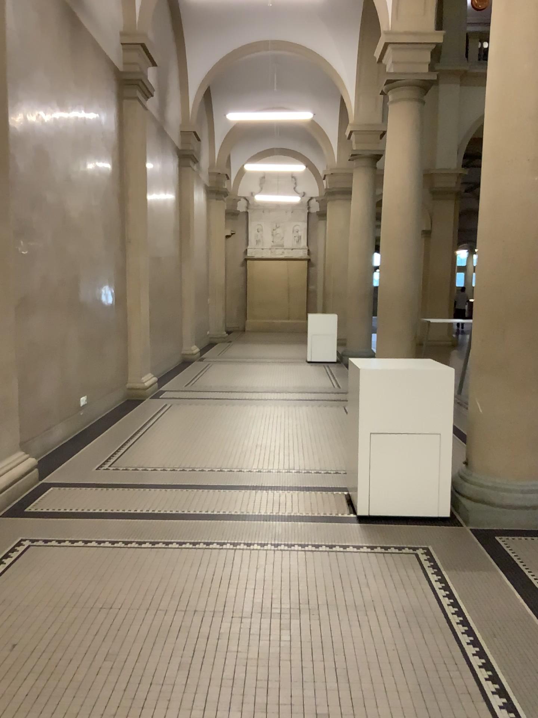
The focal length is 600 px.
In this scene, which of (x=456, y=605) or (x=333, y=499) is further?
(x=333, y=499)

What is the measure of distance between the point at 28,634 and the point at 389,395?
2.40m

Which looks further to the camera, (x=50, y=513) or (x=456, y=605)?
(x=50, y=513)

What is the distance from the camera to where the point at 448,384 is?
3836 mm

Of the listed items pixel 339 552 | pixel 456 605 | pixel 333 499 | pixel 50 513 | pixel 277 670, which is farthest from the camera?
pixel 333 499

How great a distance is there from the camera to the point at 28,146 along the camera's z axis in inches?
180

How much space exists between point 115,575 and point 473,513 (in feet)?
7.49

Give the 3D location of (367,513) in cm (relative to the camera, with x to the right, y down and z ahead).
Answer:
(64, 102, 393)

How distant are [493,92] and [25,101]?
3342 mm

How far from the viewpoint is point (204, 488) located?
14.6 feet

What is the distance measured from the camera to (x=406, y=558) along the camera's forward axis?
3324 mm

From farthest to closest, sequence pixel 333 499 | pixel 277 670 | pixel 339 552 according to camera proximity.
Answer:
1. pixel 333 499
2. pixel 339 552
3. pixel 277 670

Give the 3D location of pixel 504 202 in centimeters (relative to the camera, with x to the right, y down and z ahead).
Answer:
(146, -97, 374)

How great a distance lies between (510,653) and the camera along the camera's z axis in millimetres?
2469

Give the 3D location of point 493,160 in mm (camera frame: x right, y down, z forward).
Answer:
(1398, -1234, 3758)

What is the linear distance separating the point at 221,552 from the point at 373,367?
1475 millimetres

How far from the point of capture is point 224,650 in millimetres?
2465

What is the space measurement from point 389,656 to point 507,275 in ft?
7.93

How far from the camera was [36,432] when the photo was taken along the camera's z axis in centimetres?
472

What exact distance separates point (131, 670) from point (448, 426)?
239cm

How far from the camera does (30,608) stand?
9.12ft

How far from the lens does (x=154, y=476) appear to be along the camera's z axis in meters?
4.70
